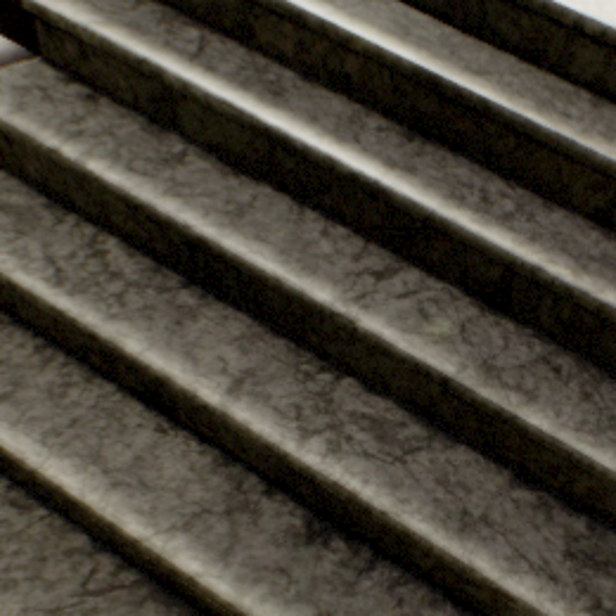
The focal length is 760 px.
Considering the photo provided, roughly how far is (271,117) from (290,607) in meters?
1.25

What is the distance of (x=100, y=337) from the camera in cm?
199

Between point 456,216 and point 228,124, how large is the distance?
712mm

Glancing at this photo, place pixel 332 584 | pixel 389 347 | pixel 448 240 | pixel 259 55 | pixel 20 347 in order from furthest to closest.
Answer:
pixel 259 55
pixel 20 347
pixel 448 240
pixel 389 347
pixel 332 584

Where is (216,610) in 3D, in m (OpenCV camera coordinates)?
(-0.21, 0.70, 1.73)

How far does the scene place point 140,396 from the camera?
207cm

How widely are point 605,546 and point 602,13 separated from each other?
4.60 feet

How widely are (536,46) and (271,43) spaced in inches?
29.8

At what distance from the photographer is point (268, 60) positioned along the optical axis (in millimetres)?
2422

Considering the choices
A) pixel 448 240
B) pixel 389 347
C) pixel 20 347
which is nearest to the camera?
pixel 389 347

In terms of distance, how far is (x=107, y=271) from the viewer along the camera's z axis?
2.18m

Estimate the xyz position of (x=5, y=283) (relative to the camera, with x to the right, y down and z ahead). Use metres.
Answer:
(-0.72, -0.03, 2.14)

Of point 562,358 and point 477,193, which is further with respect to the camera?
point 477,193

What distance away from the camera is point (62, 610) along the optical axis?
5.83 feet

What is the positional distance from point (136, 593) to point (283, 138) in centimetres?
118

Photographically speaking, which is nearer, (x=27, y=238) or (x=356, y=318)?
(x=356, y=318)

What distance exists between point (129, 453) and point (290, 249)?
635 mm

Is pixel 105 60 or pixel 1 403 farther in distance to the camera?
pixel 105 60

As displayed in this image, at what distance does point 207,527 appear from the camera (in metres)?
1.76

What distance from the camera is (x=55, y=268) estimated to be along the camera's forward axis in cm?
217

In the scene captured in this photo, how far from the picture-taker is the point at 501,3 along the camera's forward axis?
220 centimetres

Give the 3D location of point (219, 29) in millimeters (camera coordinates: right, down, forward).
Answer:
(-223, -785, 2532)

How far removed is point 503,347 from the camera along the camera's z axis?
70.7 inches
